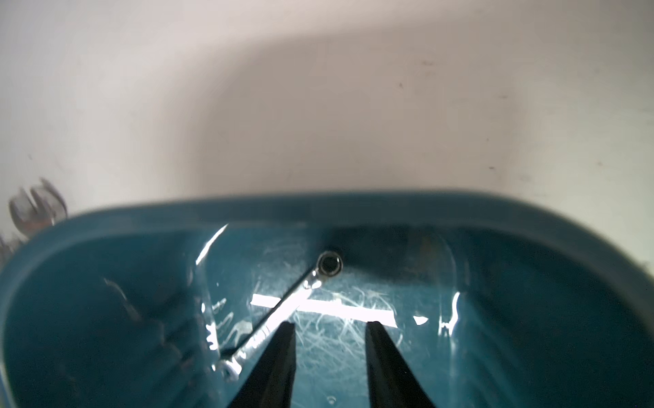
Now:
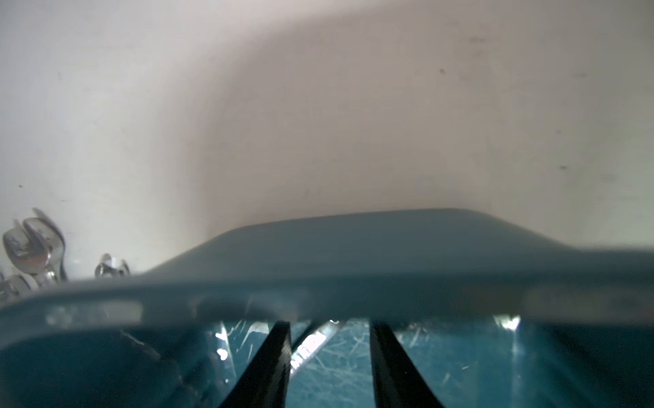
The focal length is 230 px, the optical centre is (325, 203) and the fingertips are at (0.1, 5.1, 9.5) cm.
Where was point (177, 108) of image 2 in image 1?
[181, 99]
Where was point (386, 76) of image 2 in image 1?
[356, 86]
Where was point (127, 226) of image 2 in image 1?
[127, 198]
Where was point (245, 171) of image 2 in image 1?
[236, 155]
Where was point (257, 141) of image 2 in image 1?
[248, 130]
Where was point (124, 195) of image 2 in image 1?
[127, 169]
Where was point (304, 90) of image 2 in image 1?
[289, 92]
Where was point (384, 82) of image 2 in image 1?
[354, 90]
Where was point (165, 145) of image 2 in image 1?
[167, 129]
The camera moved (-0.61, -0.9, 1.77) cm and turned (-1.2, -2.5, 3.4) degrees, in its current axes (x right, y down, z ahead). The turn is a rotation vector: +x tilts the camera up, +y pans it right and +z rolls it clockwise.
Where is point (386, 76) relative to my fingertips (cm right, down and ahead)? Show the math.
In image 1: (356, 86)
Lens distortion: small
With the camera's turn undone = (356, 86) rotated by (1.2, 2.5, -3.4) degrees = (359, 77)
Disparity in x = 359 - 386 = -27 px
Pixels from centre = 359 - 325 = 34 px
Depth = (focal length × move right - pixels from centre × move ahead) / disparity = (230 × (-0.61) - 34 × 1.77) / (-27) = (-140.3 - 60.18) / (-27) = -200.48 / (-27) = 7.4 cm
Right of the camera ≈ 2.0 cm
Down from the camera ≈ -3.8 cm
From the fingertips = (right, down, depth) - fingertips = (2.0, -3.8, 7.4) - (0.1, 5.1, 9.5) = (1.9, -8.9, -2.1) cm
Between the fingers? no
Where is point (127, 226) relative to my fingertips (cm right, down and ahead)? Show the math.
In image 1: (127, 198)
Lens distortion: small, but non-square pixels can throw off triangulation
Depth ≈ 10.6 cm
Right of the camera = (x - centre x) × depth / focal length = (127 - 325) × 10.6 / 230 = -9.1 cm
Down from the camera = (y - centre y) × depth / focal length = (226 - 203) × 10.6 / 230 = 1.1 cm
From the fingertips = (right, down, depth) - fingertips = (-9.1, 1.1, 10.6) - (0.1, 5.1, 9.5) = (-9.2, -4.0, 1.1) cm
Between the fingers? no
